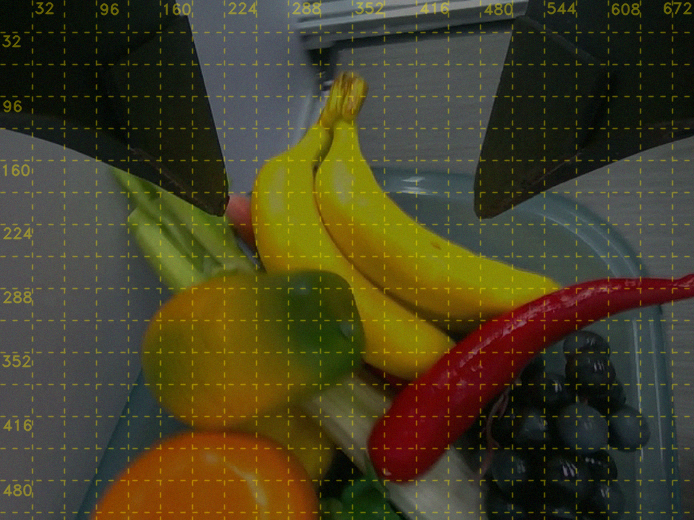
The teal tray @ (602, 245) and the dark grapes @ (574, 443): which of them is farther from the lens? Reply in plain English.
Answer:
Seen from the camera, of the teal tray @ (602, 245) and the dark grapes @ (574, 443) the further one is the teal tray.
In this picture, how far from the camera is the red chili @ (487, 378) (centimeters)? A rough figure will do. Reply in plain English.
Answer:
The z-distance from the camera to the red chili @ (487, 378) is 19 cm.
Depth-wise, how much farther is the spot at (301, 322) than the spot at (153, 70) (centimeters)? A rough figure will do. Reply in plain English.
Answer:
The distance from the camera to the spot at (301, 322) minus the distance to the spot at (153, 70) comes out to 6 cm.
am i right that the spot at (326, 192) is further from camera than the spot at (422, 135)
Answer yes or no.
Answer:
no
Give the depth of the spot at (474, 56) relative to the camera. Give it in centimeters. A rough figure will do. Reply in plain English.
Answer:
The spot at (474, 56) is at a depth of 39 cm.
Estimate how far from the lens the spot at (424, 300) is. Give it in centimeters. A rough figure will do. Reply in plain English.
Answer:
The spot at (424, 300) appears at a camera distance of 21 cm.
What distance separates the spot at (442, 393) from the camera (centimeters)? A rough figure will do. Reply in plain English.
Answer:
The depth of the spot at (442, 393) is 19 cm.
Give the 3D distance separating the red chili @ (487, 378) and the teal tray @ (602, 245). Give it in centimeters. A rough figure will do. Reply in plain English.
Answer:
The 3D distance between the red chili @ (487, 378) and the teal tray @ (602, 245) comes to 9 cm.
